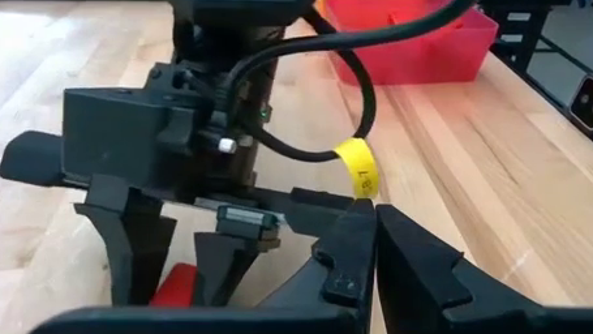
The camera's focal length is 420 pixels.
The spot at (147, 58) is it farther from camera than the spot at (390, 242)?
=> yes
At what distance from the camera does the spot at (233, 333) appear? (in mm) No need to be exact.
=> ~37 millimeters
which of the spot at (377, 128) and the spot at (305, 84) does the camera see from farther away
=> the spot at (305, 84)
For this image, is the spot at (555, 112) less than 900 millimeters away from the camera?
=> yes
the depth at the spot at (296, 94)? (in mm) No need to be exact.
=> ~453 millimeters
how far is it the spot at (390, 242) to the spot at (296, 94)
(in mm) No need to be exact.
=> ~378 millimeters
